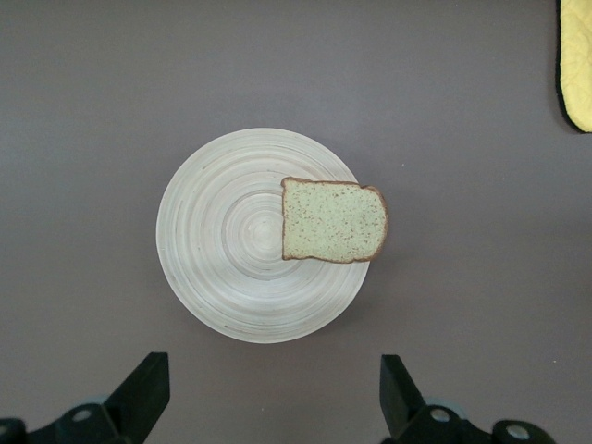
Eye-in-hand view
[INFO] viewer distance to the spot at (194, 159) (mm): 483
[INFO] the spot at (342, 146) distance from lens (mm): 516
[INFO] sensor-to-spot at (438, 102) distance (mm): 504
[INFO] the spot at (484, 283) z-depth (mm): 532
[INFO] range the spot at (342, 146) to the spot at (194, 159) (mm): 208
